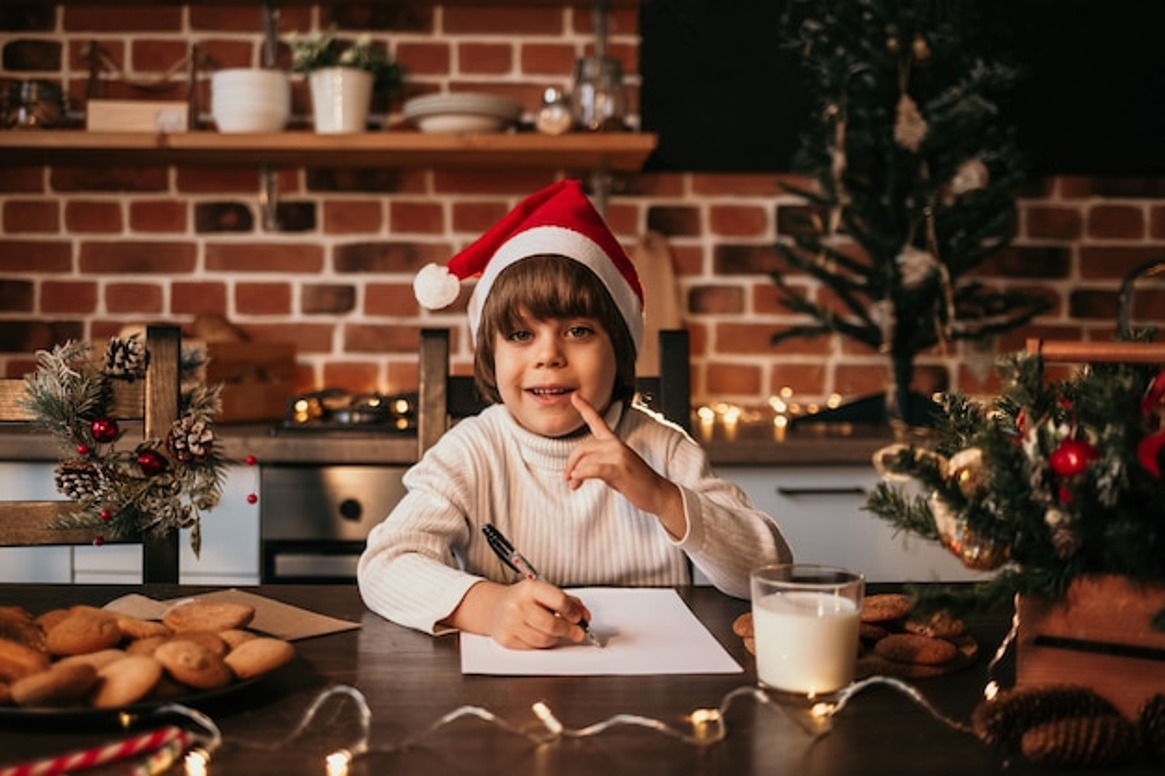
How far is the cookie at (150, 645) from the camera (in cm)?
84.7
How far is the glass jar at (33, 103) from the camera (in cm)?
244.5
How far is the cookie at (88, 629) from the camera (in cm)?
85.7
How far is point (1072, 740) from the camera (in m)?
0.717
